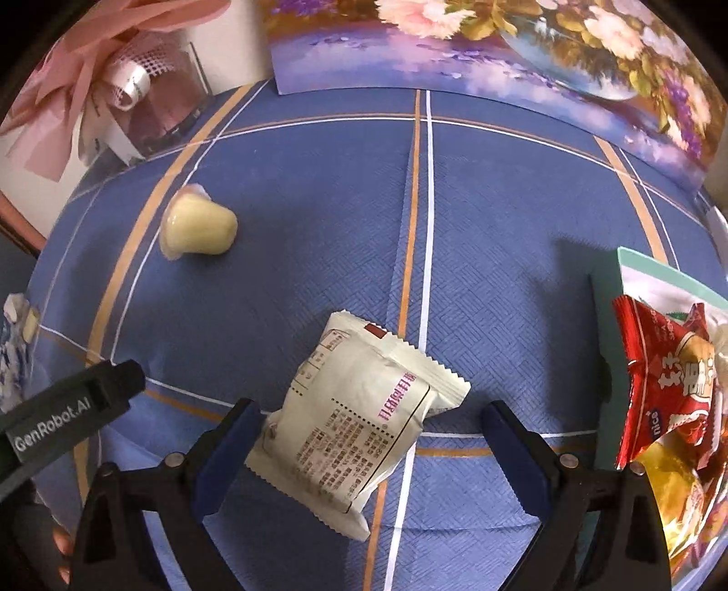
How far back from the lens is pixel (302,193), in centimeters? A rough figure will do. Around 16 cm
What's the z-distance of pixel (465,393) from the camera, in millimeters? Around 100 mm
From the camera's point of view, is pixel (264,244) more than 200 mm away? No
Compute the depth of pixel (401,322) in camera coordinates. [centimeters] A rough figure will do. Around 13 cm
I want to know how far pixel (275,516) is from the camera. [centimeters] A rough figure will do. Around 10 cm
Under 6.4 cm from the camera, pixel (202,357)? No
